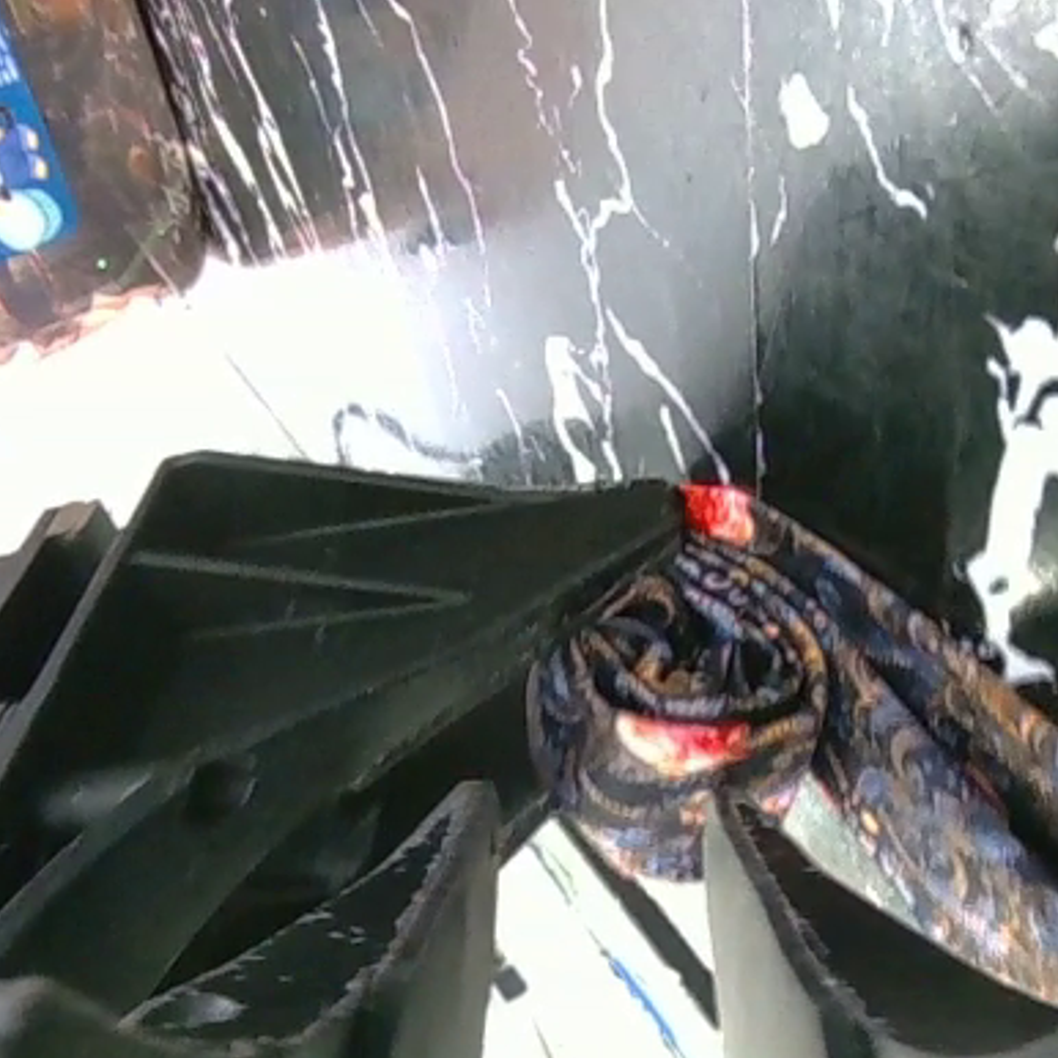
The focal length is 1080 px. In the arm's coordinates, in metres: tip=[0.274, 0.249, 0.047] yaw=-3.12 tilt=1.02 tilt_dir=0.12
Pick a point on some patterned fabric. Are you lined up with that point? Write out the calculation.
Patterned fabric: pixel (752, 664)
Spot straight below the gripper: (824, 676)
Gap right in the picture ≈ -0.005 m
Gap up in the picture ≈ 0.007 m
Picture right, in the arm's axes = (cos(yaw), sin(yaw)) = (cos(-3.12), sin(-3.12)) = (-1.000, -0.022)
Picture up, in the arm's axes = (-sin(yaw), cos(yaw)) = (0.022, -1.000)
Move = gap right · picture right + gap up · picture up = -0.005 · (-1.000, -0.022) + 0.007 · (0.022, -1.000) = (0.005, -0.007) m
Target = tip + move = (0.274, 0.249) + (0.005, -0.007) = (0.279, 0.242) m
Distance to move = √(0.005² + (-0.007)²) = 0.009 m
Lined up (within 0.02 m)? 0.009 < 0.02, so yes
